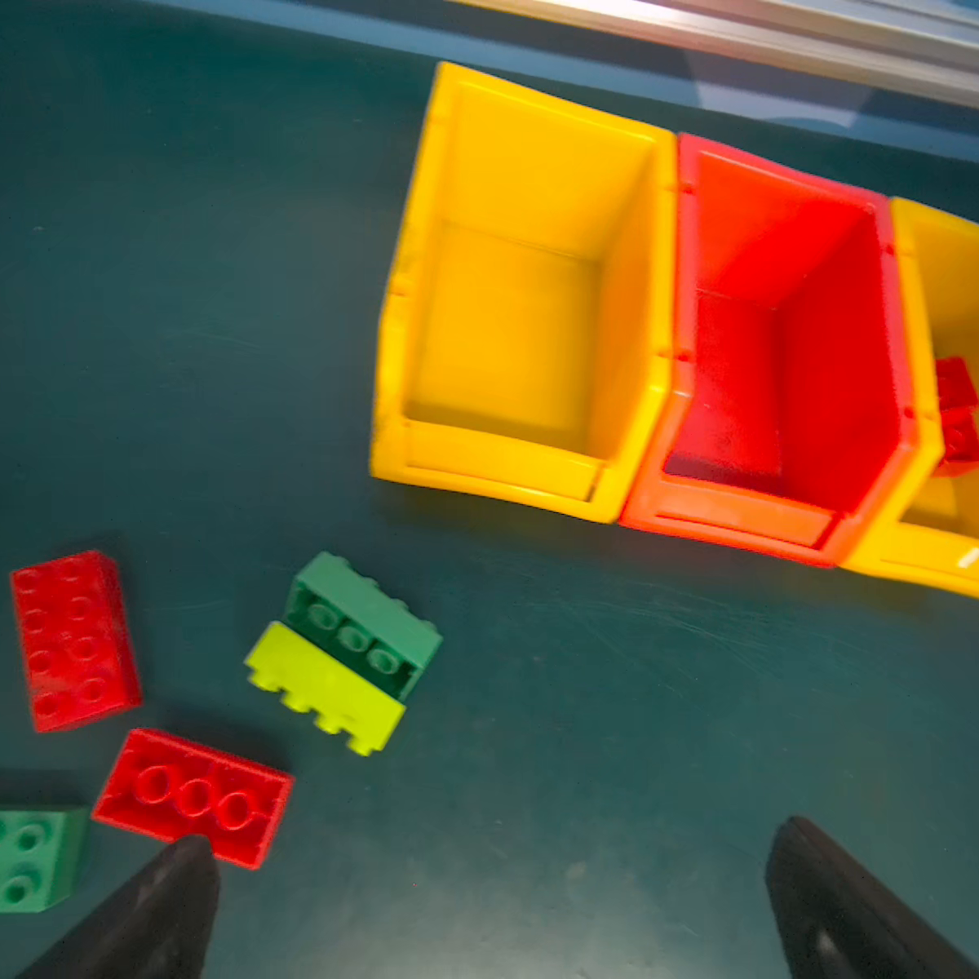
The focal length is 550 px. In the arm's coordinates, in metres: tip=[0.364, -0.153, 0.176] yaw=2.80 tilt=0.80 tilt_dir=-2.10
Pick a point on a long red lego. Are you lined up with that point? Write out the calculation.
Long red lego: pixel (177, 790)
Where the gripper would land, going straight down: (414, 759)
Gap right in the picture ~ -0.094 m
Gap up in the picture ~ -0.008 m
Picture right, in the arm's axes = (cos(yaw), sin(yaw)) = (cos(2.80), sin(2.80)) = (-0.942, 0.335)
Picture up, in the arm's axes = (-sin(yaw), cos(yaw)) = (-0.335, -0.942)
Move = gap right * picture right + gap up * picture up = -0.094 * (-0.942, 0.335) + (-0.008) * (-0.335, -0.942) = (0.091, -0.024) m
New position = tip + move = (0.364, -0.153) + (0.091, -0.024) = (0.455, -0.177) m
Distance to move = sqrt(0.091**2 + (-0.024)**2) = 0.094 m
Lined up (within 0.02 m)? 0.094 >= 0.02, so no
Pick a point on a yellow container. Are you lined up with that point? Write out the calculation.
Yellow container: pixel (530, 290)
Where the gripper would land, going straight down: (414, 759)
Gap right in the picture ~ 0.060 m
Gap up in the picture ~ 0.240 m
Picture right, in the arm's axes = (cos(yaw), sin(yaw)) = (cos(2.80), sin(2.80)) = (-0.942, 0.335)
Picture up, in the arm's axes = (-sin(yaw), cos(yaw)) = (-0.335, -0.942)
Move = gap right * picture right + gap up * picture up = 0.060 * (-0.942, 0.335) + 0.240 * (-0.335, -0.942) = (-0.137, -0.206) m
New position = tip + move = (0.364, -0.153) + (-0.137, -0.206) = (0.227, -0.359) m
Distance to move = sqrt((-0.137)**2 + (-0.206)**2) = 0.247 m
Lined up (within 0.02 m)? 0.247 >= 0.02, so no
